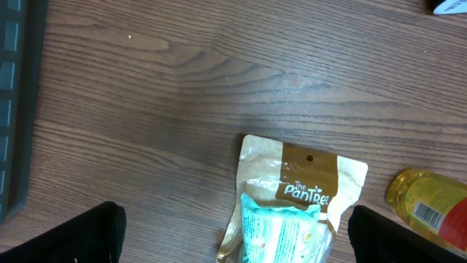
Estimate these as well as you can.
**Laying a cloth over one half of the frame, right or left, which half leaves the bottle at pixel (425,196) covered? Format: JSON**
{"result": "right"}

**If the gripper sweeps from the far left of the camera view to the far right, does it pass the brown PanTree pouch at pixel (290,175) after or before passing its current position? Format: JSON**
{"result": "after"}

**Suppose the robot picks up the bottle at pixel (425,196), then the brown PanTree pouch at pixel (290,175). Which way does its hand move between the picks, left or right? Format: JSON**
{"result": "left"}

